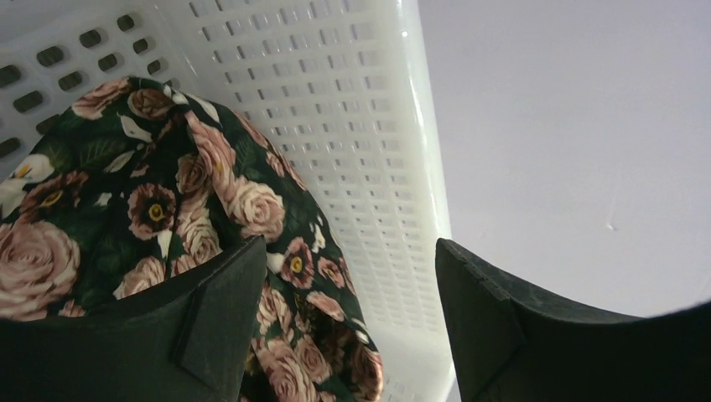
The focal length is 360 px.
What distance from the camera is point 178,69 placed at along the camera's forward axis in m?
0.17

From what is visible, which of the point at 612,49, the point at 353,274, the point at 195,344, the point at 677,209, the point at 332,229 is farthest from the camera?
the point at 353,274

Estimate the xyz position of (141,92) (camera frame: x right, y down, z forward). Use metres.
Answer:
(-0.081, -0.042, 0.135)

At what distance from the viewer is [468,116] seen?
19.2cm

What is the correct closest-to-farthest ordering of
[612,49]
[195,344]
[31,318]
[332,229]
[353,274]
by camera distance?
[195,344] → [31,318] → [612,49] → [332,229] → [353,274]

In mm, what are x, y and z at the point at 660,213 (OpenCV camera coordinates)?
(143, 5, 168)

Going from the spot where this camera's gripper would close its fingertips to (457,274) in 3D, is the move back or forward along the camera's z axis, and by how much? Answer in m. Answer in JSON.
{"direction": "back", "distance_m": 0.031}

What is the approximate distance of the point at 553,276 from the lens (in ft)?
0.76

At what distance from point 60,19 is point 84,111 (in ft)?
0.12

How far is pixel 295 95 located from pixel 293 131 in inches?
0.81

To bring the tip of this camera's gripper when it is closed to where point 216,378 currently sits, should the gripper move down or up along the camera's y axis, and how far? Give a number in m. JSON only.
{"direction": "down", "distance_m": 0.030}

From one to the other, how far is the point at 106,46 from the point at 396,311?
0.765ft

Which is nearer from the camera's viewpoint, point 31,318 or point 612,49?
point 31,318

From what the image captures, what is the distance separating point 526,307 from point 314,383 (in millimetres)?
145

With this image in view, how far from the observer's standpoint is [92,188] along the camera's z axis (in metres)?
0.13

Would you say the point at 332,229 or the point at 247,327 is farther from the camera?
the point at 332,229

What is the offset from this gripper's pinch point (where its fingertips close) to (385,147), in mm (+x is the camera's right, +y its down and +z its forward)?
(17, -44, 22)

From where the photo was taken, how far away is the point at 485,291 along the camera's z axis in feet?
0.31

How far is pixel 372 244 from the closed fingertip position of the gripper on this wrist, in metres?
0.08

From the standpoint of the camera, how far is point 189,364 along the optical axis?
81 millimetres

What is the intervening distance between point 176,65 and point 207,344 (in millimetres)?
130

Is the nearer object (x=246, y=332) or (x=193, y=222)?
(x=246, y=332)

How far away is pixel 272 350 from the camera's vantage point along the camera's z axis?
17.9 cm

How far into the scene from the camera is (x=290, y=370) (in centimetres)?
17.9

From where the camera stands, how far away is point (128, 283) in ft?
0.45

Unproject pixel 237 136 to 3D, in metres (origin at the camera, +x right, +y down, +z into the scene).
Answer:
(-0.051, -0.029, 0.156)

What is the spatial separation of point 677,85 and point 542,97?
0.05 m
